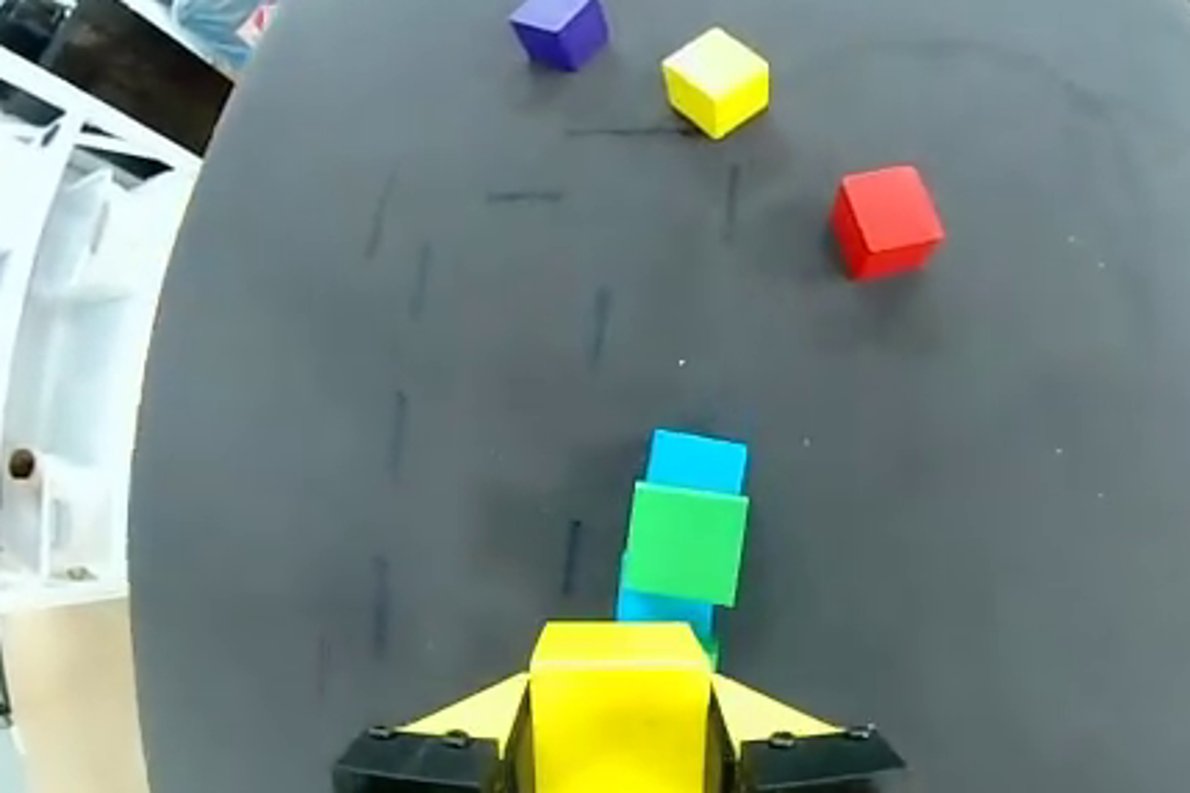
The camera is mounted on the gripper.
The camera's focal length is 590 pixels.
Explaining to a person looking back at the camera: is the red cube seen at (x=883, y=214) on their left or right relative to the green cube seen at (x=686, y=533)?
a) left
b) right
a
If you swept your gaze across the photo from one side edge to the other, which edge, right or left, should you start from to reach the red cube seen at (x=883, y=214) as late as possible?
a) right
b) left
b
